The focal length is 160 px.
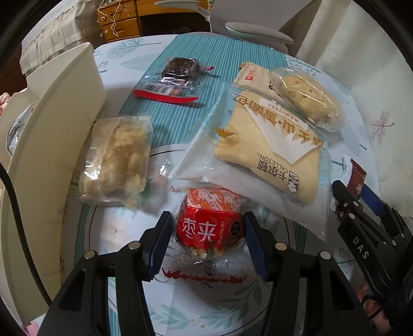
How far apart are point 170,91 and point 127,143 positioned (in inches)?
3.57

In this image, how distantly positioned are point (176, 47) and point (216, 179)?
0.832 feet

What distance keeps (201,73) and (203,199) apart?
17.1 cm

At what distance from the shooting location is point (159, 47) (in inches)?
8.27

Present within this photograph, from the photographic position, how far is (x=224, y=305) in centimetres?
10.4

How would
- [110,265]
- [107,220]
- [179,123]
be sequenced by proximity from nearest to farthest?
[110,265] → [107,220] → [179,123]

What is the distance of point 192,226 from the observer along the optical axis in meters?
0.10

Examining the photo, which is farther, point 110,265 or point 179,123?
point 179,123

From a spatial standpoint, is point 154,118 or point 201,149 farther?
point 154,118

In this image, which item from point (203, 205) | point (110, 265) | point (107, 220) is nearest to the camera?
point (110, 265)

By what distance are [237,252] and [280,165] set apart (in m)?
0.08

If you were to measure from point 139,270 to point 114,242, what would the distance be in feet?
0.24

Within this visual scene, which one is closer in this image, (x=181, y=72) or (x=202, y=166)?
(x=202, y=166)

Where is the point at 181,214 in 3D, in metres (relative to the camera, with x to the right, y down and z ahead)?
(-0.016, 0.026, 0.102)

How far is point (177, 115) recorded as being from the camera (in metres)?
0.16

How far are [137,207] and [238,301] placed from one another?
0.403ft

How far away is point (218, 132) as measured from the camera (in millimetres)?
125

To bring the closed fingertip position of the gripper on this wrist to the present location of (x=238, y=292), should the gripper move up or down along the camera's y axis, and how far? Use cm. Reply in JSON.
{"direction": "down", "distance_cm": 6.7}

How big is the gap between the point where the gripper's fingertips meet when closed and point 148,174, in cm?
6.2

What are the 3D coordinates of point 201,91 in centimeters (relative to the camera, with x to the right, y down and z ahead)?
(-0.4, -9.9, 17.2)

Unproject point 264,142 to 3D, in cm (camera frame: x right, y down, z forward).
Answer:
(4.6, -2.5, 11.8)

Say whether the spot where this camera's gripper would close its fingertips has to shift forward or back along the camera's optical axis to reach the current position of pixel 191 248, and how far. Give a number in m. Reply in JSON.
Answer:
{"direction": "back", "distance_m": 0.031}

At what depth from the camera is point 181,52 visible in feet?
0.67

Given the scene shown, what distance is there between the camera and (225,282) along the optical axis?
0.366ft

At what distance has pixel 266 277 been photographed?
0.206 feet

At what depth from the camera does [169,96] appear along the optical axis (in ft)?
0.54

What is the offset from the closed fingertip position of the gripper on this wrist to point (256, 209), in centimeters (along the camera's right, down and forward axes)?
(4.5, -0.5, 0.3)
